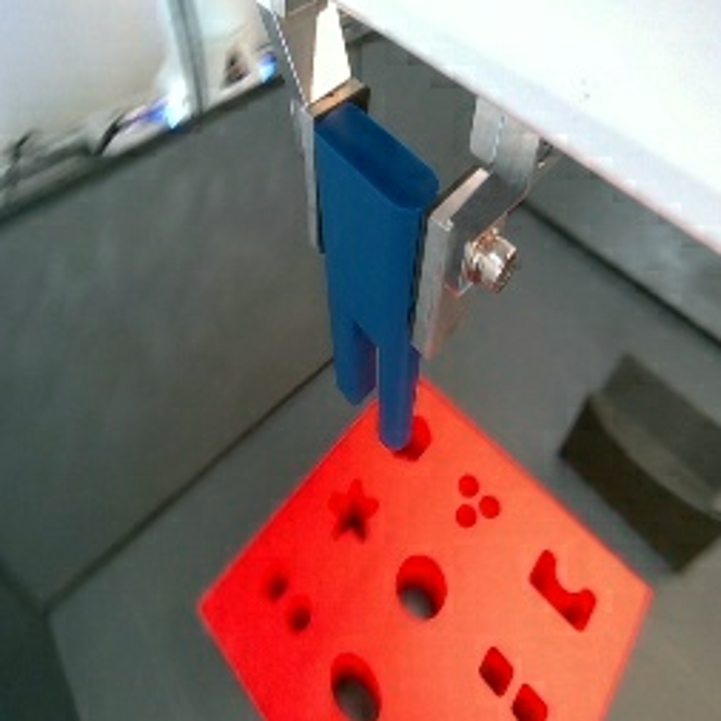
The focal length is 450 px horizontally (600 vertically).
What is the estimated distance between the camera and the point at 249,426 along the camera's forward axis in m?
0.435

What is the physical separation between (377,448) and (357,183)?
0.268m

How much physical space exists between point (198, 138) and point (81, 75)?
19.54 inches

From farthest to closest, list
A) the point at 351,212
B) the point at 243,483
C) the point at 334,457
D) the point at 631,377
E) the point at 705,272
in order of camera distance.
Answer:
the point at 705,272
the point at 631,377
the point at 243,483
the point at 334,457
the point at 351,212

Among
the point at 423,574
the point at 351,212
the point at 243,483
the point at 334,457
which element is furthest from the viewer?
the point at 243,483

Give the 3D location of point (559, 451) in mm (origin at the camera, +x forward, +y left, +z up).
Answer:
(428, -191, -66)

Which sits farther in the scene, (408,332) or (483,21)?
(408,332)

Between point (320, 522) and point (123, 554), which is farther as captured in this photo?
point (123, 554)

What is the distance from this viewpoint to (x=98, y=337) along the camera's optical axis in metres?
0.366

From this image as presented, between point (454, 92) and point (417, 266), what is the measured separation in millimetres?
495

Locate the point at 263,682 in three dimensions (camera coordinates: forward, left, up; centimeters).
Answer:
(28.7, 6.3, -15.8)

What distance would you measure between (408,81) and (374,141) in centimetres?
44.0

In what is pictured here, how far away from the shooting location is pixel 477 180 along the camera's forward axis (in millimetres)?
109

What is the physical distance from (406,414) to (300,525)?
0.637ft

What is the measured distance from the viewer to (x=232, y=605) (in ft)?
1.021

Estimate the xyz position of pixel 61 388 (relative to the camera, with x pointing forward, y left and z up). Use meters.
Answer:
(0.353, 0.242, -0.017)

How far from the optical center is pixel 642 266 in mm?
536

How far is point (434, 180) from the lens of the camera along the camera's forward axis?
0.119 m

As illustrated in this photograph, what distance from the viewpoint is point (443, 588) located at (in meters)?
0.326

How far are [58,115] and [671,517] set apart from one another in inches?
36.76

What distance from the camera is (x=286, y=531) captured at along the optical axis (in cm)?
33.8

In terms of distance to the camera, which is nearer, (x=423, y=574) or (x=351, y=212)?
(x=351, y=212)

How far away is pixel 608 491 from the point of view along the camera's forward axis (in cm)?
40.2
